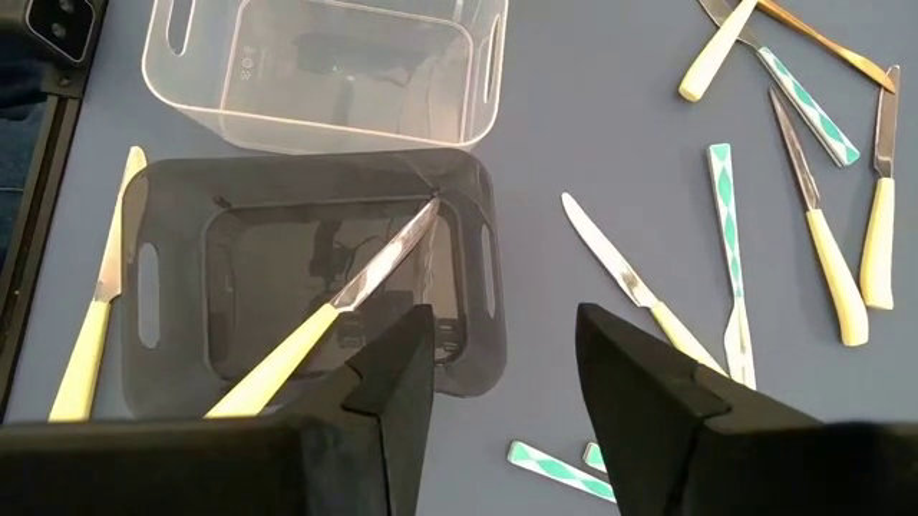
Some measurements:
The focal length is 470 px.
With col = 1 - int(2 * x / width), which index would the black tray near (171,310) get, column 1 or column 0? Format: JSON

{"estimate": "column 1"}

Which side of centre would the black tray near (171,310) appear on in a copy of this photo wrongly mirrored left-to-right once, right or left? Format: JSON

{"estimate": "right"}

